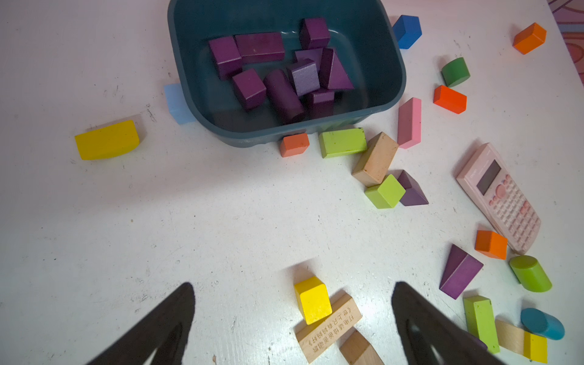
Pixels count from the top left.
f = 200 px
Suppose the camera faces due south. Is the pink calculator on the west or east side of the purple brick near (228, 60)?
west
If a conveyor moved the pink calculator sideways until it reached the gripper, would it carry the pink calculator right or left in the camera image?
left
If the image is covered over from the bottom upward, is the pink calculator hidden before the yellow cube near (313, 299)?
no
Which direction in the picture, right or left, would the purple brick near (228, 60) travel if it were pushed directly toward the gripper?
right
